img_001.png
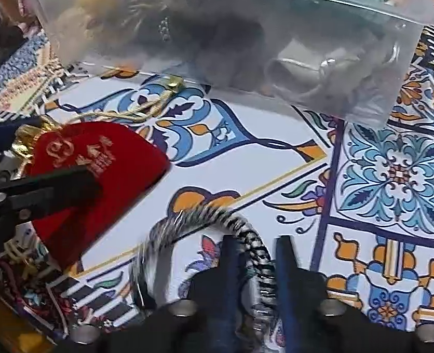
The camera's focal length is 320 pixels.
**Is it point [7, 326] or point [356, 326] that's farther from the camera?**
point [7, 326]

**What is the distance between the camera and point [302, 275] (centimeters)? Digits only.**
9.5

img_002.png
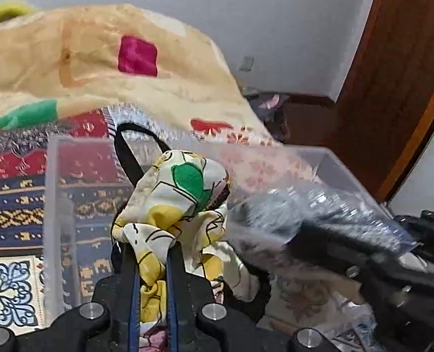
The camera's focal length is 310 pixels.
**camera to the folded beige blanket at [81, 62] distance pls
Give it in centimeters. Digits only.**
50.6

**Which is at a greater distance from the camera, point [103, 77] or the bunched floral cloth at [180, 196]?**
point [103, 77]

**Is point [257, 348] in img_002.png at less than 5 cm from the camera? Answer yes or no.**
No.

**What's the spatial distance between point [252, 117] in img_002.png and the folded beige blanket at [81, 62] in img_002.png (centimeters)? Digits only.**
36.8

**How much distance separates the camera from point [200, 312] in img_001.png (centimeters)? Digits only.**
8.1

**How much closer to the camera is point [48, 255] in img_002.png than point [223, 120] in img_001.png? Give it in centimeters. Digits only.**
5.9

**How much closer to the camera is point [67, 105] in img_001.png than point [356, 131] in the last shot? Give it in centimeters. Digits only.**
186.5

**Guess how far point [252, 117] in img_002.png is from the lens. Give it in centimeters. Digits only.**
65.3

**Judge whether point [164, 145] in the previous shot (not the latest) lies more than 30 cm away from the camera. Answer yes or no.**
No.

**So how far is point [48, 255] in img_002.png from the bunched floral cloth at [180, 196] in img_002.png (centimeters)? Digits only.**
6.4

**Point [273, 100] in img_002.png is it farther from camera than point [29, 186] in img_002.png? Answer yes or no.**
Yes.

